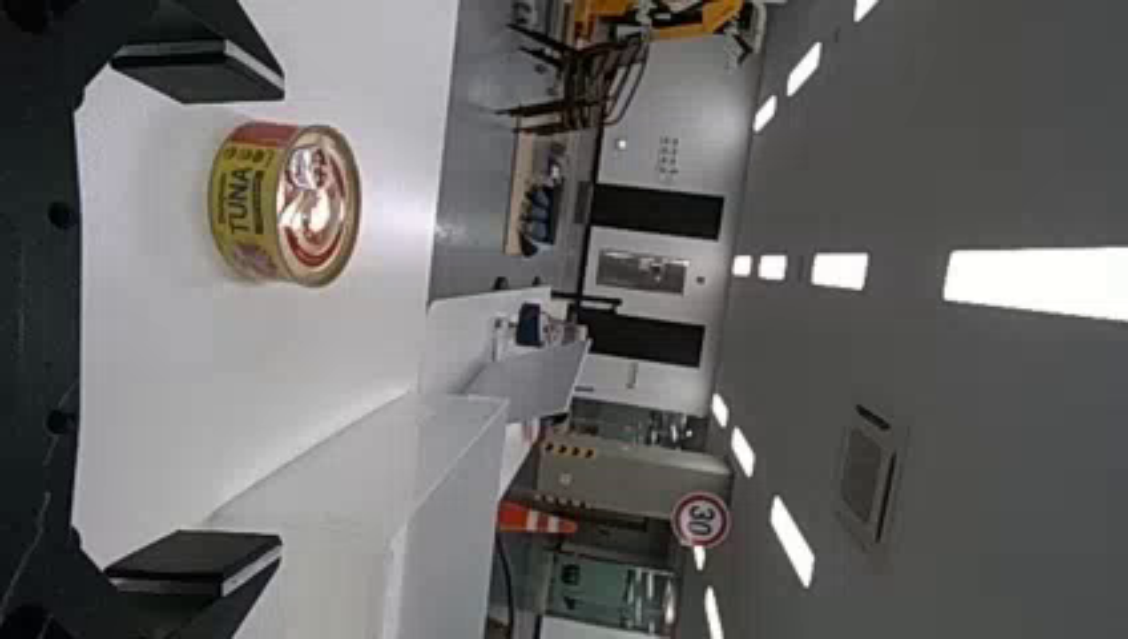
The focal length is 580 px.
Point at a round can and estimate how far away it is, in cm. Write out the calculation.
Position in the image: (283, 195)
Opposite edges: (285, 126), (285, 280)
Apparent span = 280 - 126 = 154 px
Physical span ≈ 6.9 cm
Distance from the camera = focal length · physical span / apparent span = 580 · 6.9 / 154 = 26.0 cm
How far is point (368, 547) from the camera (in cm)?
26.7
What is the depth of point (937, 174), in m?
3.479
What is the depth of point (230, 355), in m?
0.293
